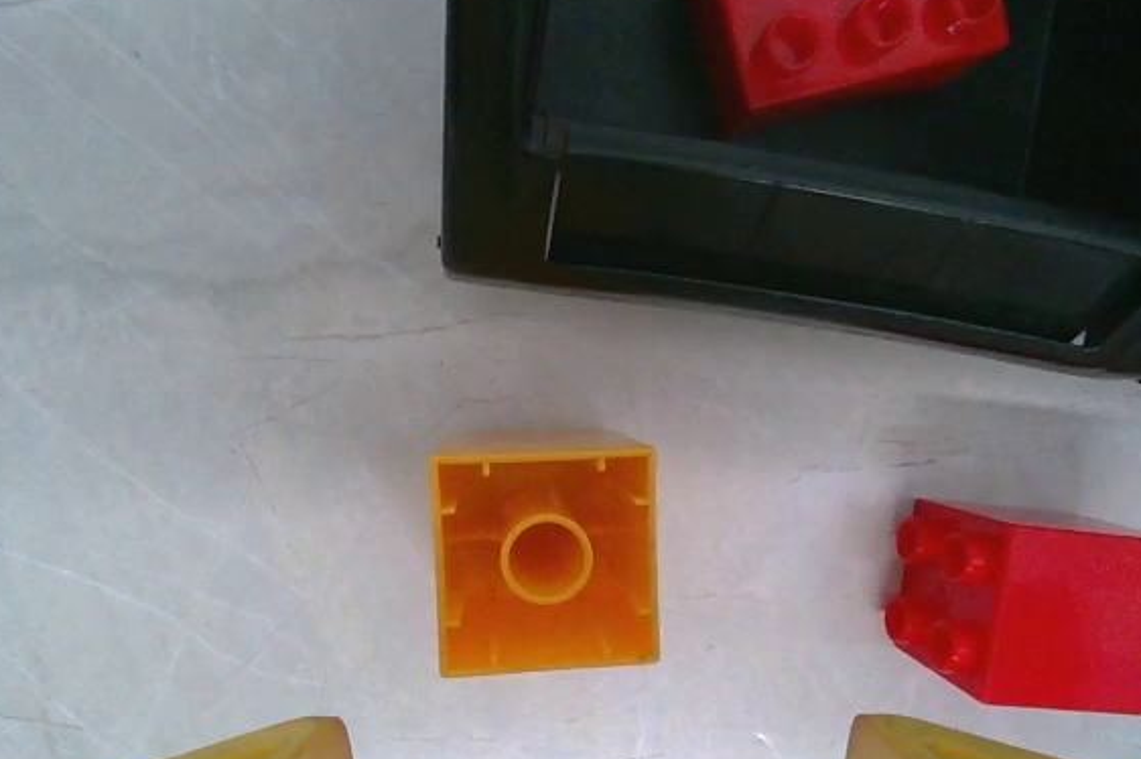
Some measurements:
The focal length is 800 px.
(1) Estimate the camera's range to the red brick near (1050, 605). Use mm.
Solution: 135 mm.
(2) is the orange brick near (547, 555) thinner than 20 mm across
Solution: No.
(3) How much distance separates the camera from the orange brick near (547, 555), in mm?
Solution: 120 mm.
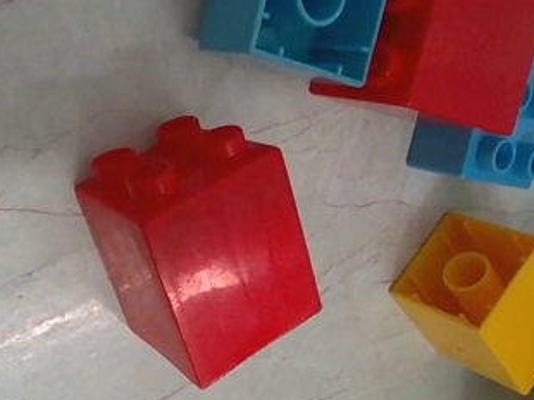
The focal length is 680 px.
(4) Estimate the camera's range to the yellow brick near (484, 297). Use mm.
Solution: 181 mm.
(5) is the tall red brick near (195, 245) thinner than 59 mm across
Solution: Yes.
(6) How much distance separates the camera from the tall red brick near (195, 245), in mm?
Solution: 122 mm.
